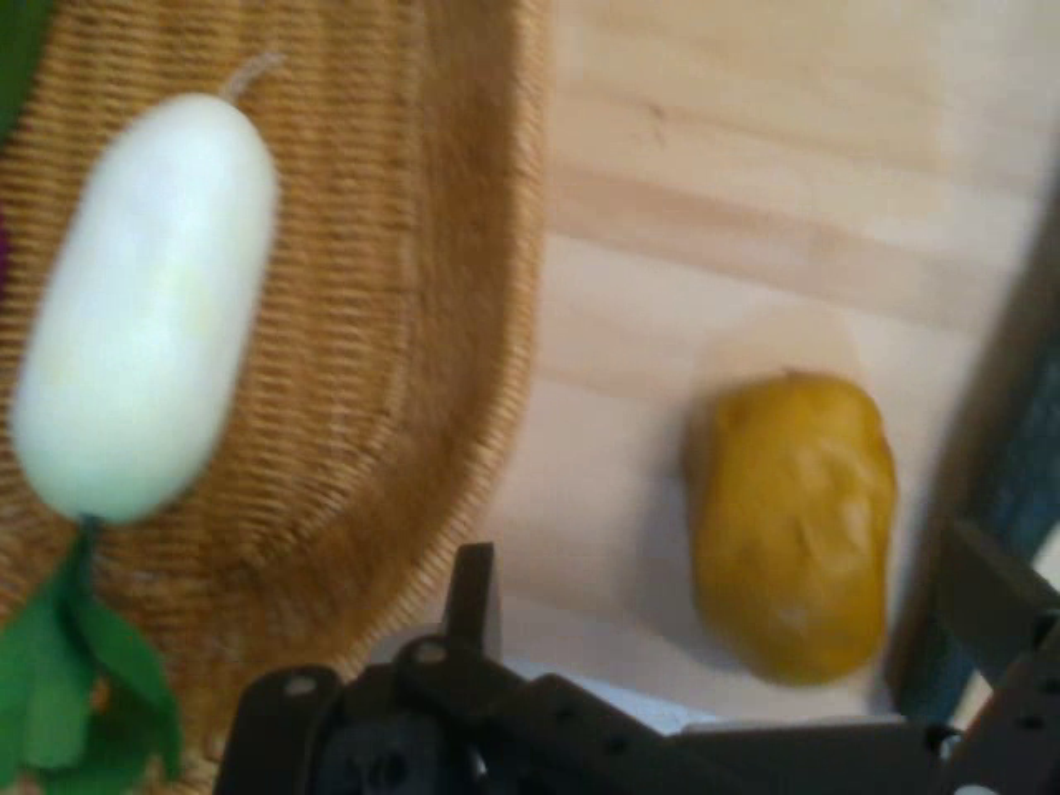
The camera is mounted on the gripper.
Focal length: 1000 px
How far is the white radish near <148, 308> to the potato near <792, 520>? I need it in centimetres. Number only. 18.4
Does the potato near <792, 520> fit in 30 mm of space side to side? no
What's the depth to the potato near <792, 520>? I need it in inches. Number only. 10.8
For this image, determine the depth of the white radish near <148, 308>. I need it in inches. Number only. 10.8
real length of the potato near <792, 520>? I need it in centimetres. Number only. 8.8
